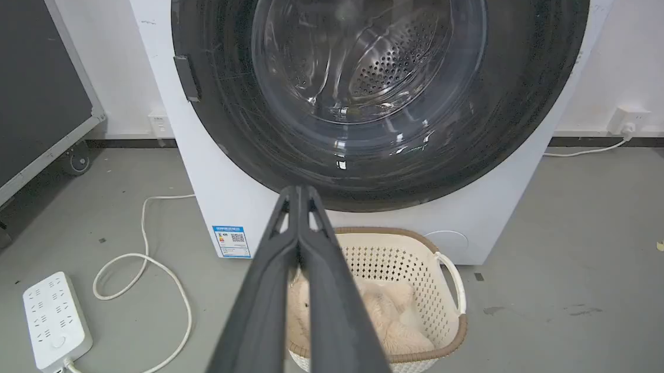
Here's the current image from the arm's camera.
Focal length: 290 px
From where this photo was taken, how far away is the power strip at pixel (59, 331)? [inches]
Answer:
21.7
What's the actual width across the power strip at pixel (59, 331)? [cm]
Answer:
10.9
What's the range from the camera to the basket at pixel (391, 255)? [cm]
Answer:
58.3
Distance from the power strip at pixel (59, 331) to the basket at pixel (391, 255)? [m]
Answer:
0.692
